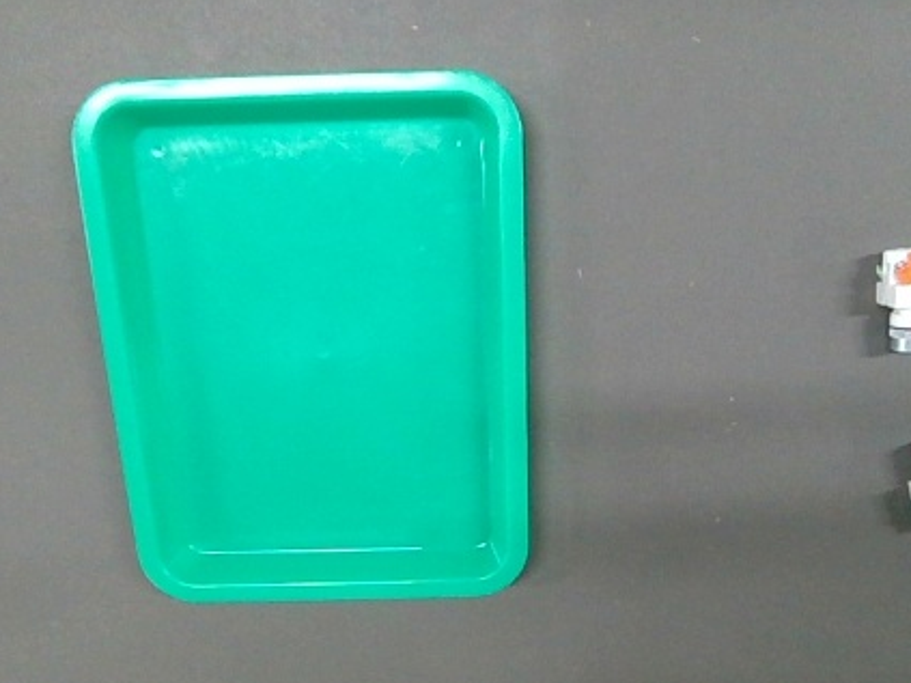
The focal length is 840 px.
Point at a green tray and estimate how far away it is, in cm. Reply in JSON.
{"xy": [309, 332], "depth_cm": 54.4}
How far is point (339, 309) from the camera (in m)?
0.540
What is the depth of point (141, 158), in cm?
51.2
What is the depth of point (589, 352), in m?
0.549
